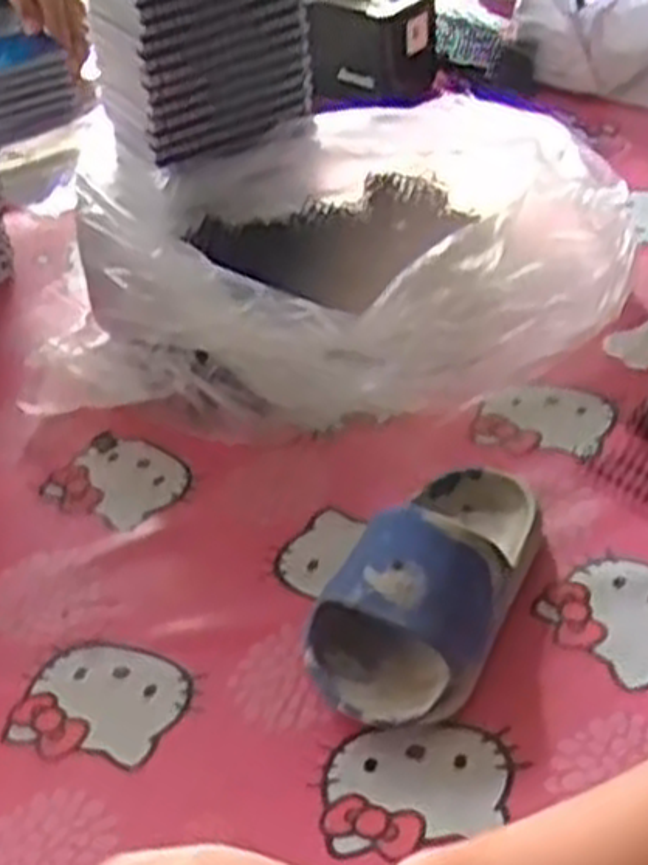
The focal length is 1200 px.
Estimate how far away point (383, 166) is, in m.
0.756
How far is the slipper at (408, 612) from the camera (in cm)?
59.6
